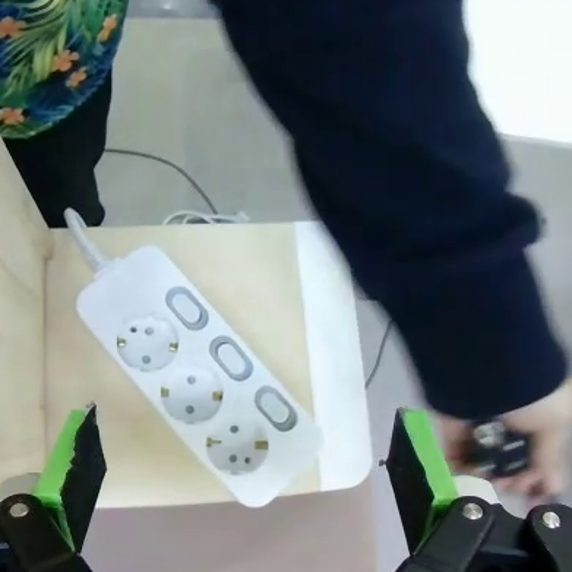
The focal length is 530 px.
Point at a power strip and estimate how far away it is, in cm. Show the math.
Pixel: (190, 364)
Opposite edges: (105, 267), (291, 481)
Size in pixels = √((291 - 105)² + (481 - 267)²) = 284 px
Real size ≈ 17.9 cm
Distance = focal length · real size / size in pixels = 530 · 17.9 / 284 = 33.4 cm
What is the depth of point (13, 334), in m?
0.277
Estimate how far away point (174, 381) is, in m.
0.320
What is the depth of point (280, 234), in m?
0.397
